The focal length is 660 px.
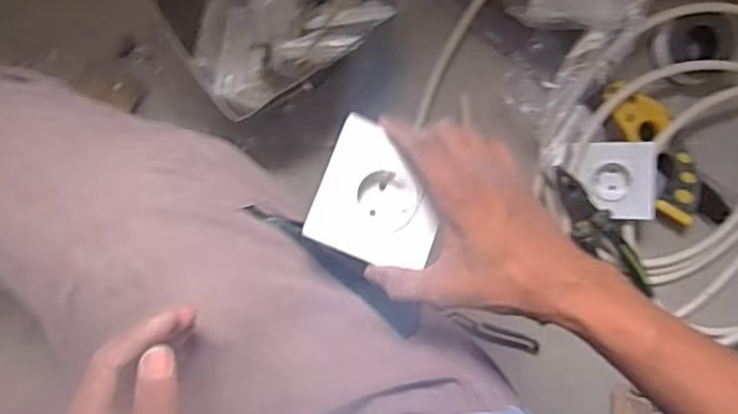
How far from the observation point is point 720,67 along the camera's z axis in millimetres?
772

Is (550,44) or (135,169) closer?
(135,169)

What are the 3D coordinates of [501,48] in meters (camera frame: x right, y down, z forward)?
(0.155, -0.185, 0.770)

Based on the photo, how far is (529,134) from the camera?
29.04 inches

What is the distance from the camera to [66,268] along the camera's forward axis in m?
0.45

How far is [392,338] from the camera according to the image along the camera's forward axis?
46.4 centimetres

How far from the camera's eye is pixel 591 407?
80.0cm

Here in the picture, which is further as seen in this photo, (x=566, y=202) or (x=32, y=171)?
(x=566, y=202)

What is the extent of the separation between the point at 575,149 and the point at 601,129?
1.58 inches

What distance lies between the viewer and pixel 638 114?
29.87 inches

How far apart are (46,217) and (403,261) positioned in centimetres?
24.1

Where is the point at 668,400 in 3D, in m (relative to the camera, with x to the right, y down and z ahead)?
(0.172, 0.111, 0.381)

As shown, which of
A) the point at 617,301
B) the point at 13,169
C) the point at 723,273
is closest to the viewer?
the point at 617,301

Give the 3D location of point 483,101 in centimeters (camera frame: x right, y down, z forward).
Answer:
(13.1, -12.0, 75.3)

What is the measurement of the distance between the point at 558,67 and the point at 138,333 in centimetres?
56.5

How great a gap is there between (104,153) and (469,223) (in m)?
0.26

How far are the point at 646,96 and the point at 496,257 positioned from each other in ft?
1.52

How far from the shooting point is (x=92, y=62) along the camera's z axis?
0.72 meters

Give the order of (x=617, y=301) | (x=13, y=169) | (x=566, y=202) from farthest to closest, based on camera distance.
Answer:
(x=566, y=202)
(x=13, y=169)
(x=617, y=301)

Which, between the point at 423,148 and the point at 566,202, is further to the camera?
the point at 566,202

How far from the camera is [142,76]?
0.73 metres

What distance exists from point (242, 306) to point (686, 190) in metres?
0.56

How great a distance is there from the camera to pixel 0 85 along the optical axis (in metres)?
0.51
